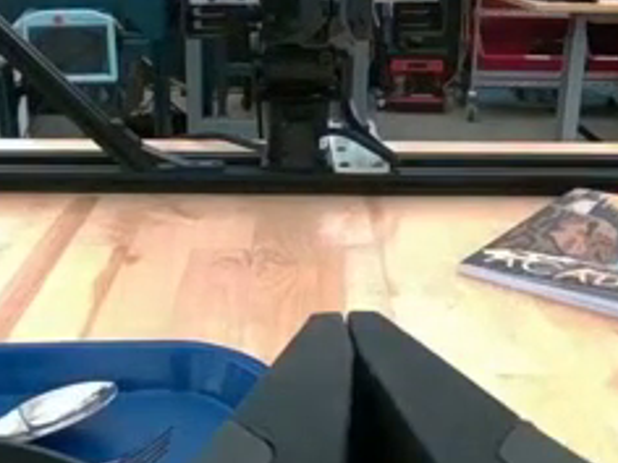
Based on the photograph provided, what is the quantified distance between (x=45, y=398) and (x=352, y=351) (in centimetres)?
35.7

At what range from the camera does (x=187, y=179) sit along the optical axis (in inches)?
29.38

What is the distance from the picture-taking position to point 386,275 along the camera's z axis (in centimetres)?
58.7

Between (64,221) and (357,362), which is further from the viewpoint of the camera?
(64,221)

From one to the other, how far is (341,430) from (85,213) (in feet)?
2.15

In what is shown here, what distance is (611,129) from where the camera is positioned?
168.17 inches

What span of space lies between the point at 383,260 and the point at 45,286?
0.770ft

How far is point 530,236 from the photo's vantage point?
0.64 metres

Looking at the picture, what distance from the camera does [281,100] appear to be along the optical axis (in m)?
0.74

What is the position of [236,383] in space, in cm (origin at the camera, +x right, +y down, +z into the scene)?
(-3.7, 7.6, 43.0)

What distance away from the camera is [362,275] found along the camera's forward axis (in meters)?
0.59

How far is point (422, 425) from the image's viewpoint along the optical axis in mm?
75

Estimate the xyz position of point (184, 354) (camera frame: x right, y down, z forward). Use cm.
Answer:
(-6.5, 6.4, 44.3)

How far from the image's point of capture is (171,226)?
0.68m

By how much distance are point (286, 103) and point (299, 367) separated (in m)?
0.66

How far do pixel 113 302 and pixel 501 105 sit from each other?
4.14 meters

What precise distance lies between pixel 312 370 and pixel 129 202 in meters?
0.66

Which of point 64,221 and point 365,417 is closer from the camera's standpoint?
point 365,417

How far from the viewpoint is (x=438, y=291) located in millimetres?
565

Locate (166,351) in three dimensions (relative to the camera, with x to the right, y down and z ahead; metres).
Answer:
(-0.075, 0.063, 0.444)
